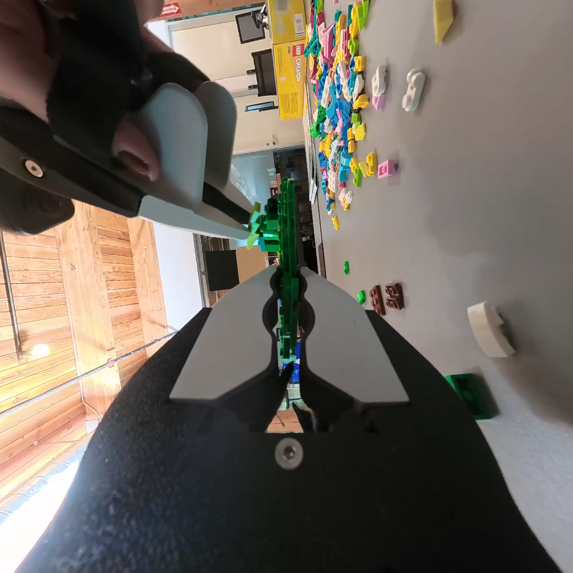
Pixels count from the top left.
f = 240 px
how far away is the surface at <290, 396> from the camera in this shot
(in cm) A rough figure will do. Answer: 467 cm
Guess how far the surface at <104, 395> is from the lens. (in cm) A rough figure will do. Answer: 282 cm
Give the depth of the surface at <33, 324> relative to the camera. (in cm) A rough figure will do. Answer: 240 cm
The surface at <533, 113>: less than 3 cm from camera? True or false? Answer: false
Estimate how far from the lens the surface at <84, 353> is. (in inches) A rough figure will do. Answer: 110 in
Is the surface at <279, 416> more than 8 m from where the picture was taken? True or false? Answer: false
